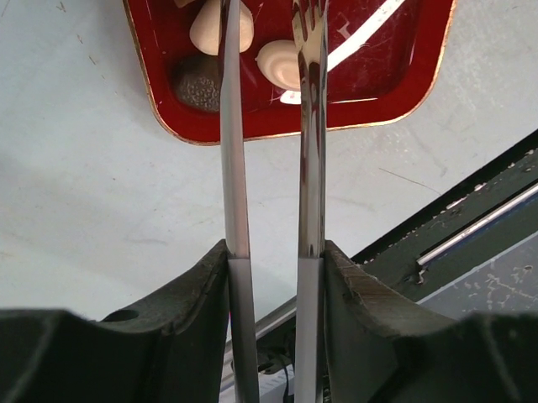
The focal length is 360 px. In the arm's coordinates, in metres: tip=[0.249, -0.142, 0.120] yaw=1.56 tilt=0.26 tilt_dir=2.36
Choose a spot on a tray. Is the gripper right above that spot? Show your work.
Tray: at (387, 34)
Going straight down, the gripper lands at: (249, 133)
Gap right in the image ≈ 0.087 m
Gap up in the image ≈ 0.049 m
Image right, in the arm's axes = (cos(yaw), sin(yaw)) = (cos(1.56), sin(1.56)) = (0.011, 1.000)
Image up, in the arm's axes = (-sin(yaw), cos(yaw)) = (-1.000, 0.011)
Move = gap right × image right + gap up × image up = 0.087 × (0.011, 1.000) + 0.049 × (-1.000, 0.011) = (-0.048, 0.088) m
Goal = tip + move = (0.249, -0.142) + (-0.048, 0.088) = (0.201, -0.054) m
Distance to move = √((-0.048)² + 0.088²) = 0.100 m
Lined up (within 0.02 m)? 0.100 ≥ 0.02, so no
